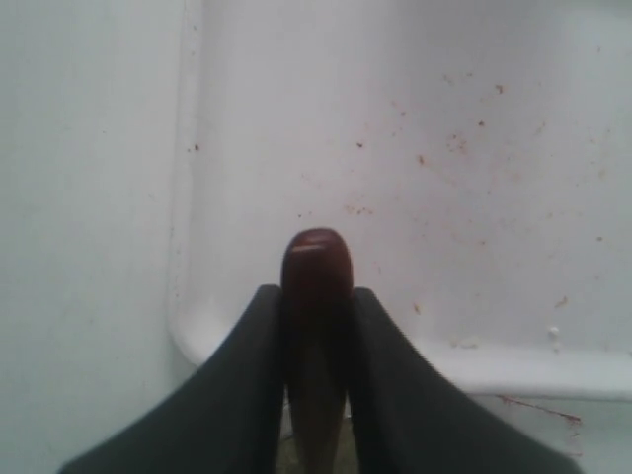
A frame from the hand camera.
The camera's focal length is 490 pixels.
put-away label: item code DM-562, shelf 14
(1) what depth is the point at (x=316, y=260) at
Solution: About 4.2 in
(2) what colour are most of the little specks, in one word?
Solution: reddish
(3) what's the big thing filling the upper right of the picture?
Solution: a shallow white tray
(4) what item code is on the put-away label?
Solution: DM-562
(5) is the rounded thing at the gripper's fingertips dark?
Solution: yes, it's a dark brownish colour.
